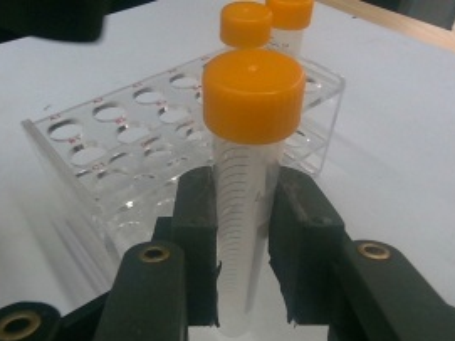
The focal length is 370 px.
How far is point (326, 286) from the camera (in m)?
0.078
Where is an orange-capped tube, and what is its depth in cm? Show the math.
Pixel: (252, 37)
Edge pixels: (220, 25), (271, 25)
Span in the image = 271 - 220 = 51 px
Actual span: about 1.9 cm
Distance = focal length * actual span / span in the image = 370 * 1.9 / 51 = 13.8 cm
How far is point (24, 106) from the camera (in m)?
0.316
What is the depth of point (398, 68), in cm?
35.5
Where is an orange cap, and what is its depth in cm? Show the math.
Pixel: (254, 78)
Edge pixels: (203, 96), (303, 96)
Span in the image = 303 - 203 = 100 px
Actual span: about 1.7 cm
Distance = focal length * actual span / span in the image = 370 * 1.7 / 100 = 6.3 cm
